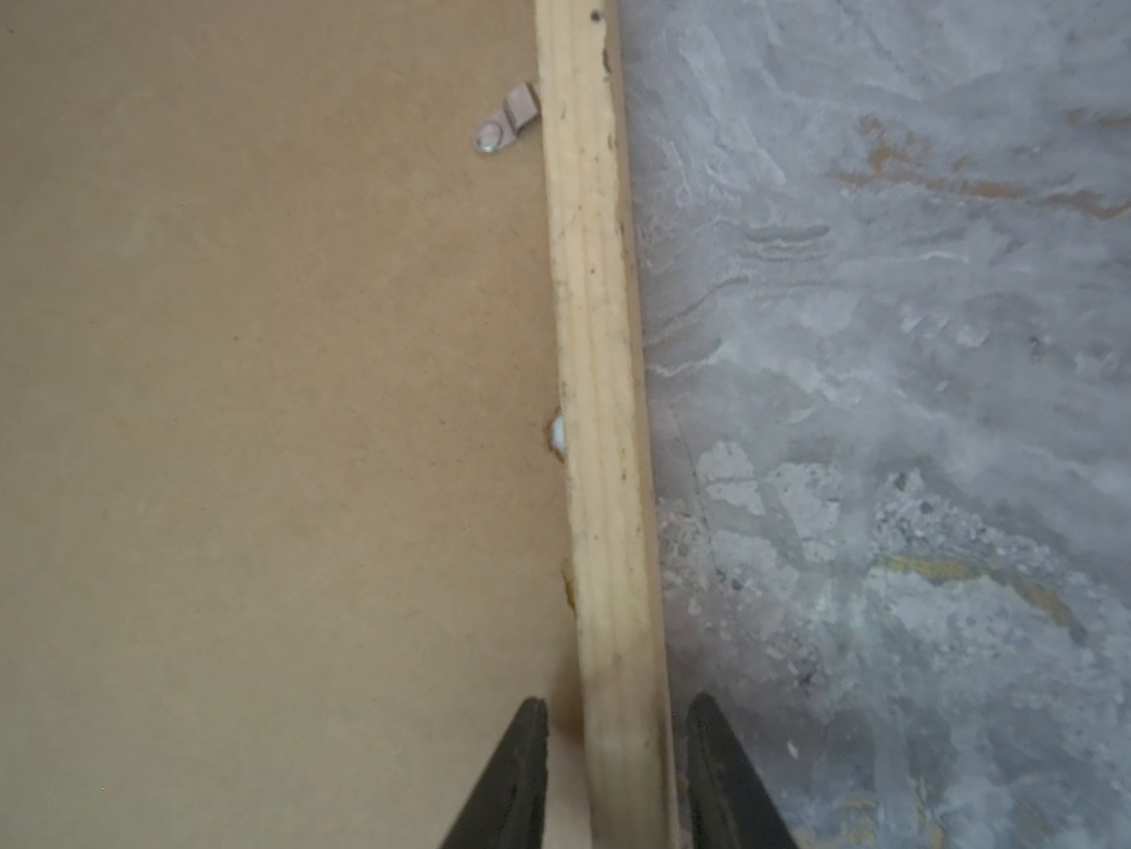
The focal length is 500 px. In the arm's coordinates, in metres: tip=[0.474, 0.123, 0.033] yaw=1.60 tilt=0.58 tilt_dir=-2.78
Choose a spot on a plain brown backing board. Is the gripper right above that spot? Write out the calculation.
Plain brown backing board: at (255, 620)
Going straight down, the gripper lands at: (610, 725)
Gap right in the picture ≈ -0.091 m
Gap up in the picture ≈ 0.012 m
Picture right, in the arm's axes = (cos(yaw), sin(yaw)) = (cos(1.60), sin(1.60)) = (-0.029, 1.000)
Picture up, in the arm's axes = (-sin(yaw), cos(yaw)) = (-1.000, -0.029)
Move = gap right * picture right + gap up * picture up = -0.091 * (-0.029, 1.000) + 0.012 * (-1.000, -0.029) = (-0.009, -0.091) m
Goal = tip + move = (0.474, 0.123) + (-0.009, -0.091) = (0.465, 0.032) m
Length of the move = sqrt((-0.009)^2 + (-0.091)^2) = 0.091 m
Lined up (within 0.02 m)? 0.091 >= 0.02, so no
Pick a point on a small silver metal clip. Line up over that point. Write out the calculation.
Small silver metal clip: at (498, 132)
Going straight down, the gripper lands at: (610, 725)
Gap right in the picture ≈ -0.029 m
Gap up in the picture ≈ 0.120 m
Picture right, in the arm's axes = (cos(yaw), sin(yaw)) = (cos(1.60), sin(1.60)) = (-0.029, 1.000)
Picture up, in the arm's axes = (-sin(yaw), cos(yaw)) = (-1.000, -0.029)
Move = gap right * picture right + gap up * picture up = -0.029 * (-0.029, 1.000) + 0.120 * (-1.000, -0.029) = (-0.119, -0.032) m
Goal = tip + move = (0.474, 0.123) + (-0.119, -0.032) = (0.355, 0.091) m
Length of the move = sqrt((-0.119)^2 + (-0.032)^2) = 0.123 m
Lined up before moving (within 0.02 m)? 0.123 >= 0.02, so no
